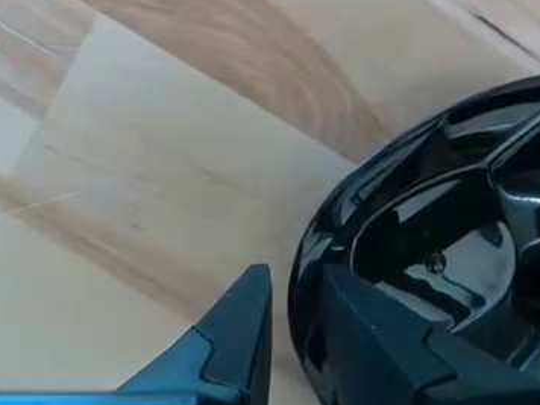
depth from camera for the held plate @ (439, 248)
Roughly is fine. 0.12 meters
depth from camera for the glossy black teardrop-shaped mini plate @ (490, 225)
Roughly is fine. 0.12 meters
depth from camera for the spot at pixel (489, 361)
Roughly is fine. 0.07 meters
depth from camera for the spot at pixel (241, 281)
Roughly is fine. 0.10 meters
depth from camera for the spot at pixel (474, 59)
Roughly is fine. 0.13 meters
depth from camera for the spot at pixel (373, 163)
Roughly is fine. 0.11 meters
